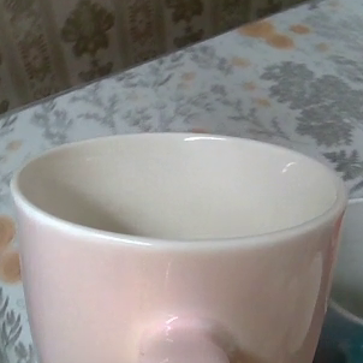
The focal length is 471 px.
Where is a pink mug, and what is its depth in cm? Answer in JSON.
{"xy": [173, 263], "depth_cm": 8.0}
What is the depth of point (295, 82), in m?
0.51
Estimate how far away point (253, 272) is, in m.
0.08
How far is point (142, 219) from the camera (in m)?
0.15
